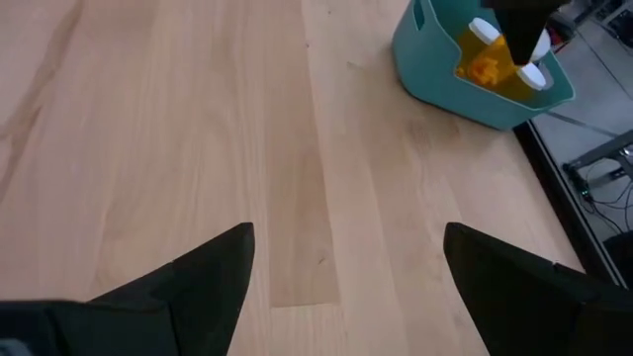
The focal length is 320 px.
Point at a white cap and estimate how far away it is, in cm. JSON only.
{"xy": [480, 26], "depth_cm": 37.6}
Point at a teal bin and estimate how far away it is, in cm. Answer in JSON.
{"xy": [431, 75], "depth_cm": 33.0}
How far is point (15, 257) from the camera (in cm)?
15.2
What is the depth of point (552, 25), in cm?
293.4
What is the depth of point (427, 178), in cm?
30.8
